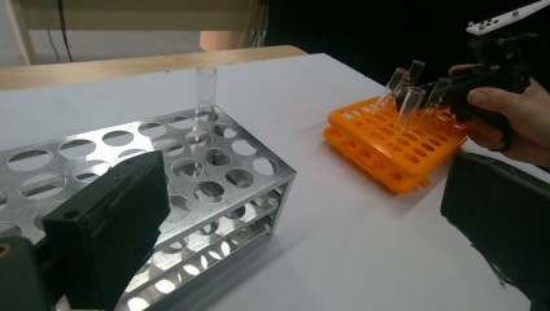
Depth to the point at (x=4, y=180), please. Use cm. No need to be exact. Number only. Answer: 14
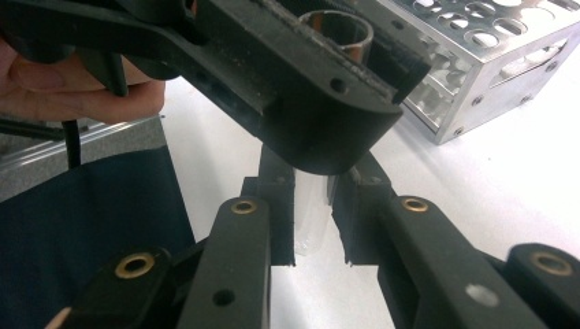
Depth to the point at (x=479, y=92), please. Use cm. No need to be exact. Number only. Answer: 19
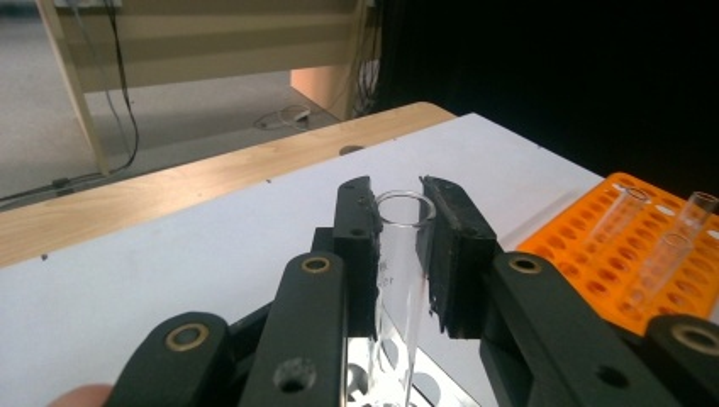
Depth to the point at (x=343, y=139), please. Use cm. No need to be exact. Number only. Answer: 54
